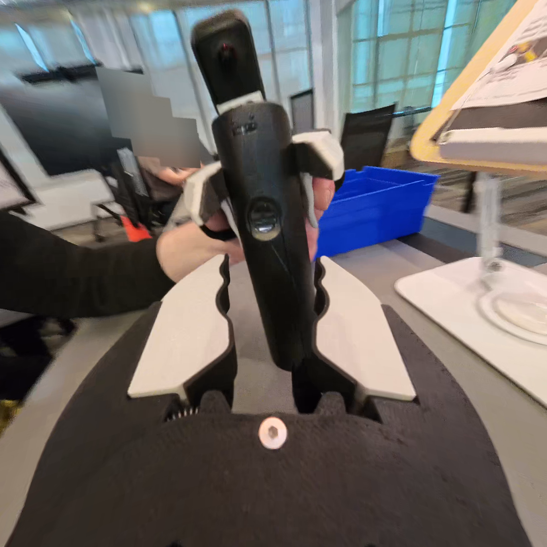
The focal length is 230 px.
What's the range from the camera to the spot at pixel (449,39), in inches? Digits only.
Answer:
171.8
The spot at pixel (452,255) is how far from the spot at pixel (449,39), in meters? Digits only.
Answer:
6.705
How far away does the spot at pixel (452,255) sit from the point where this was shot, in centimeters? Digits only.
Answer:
36.4
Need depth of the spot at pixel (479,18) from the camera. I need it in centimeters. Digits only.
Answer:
421.1
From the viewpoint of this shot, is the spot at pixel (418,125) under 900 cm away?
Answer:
yes
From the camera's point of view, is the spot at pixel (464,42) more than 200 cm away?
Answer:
yes
